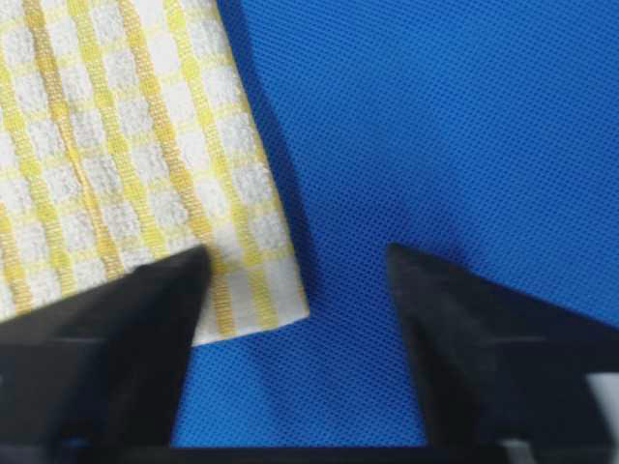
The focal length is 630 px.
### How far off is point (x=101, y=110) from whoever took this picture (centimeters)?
17.2 centimeters

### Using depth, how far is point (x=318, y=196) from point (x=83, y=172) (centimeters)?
6.4 centimeters

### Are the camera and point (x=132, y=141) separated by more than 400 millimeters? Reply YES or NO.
NO

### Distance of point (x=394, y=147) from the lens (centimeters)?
17.1 centimeters

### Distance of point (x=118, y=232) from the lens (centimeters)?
17.1 centimeters

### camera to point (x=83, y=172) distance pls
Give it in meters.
0.171 meters

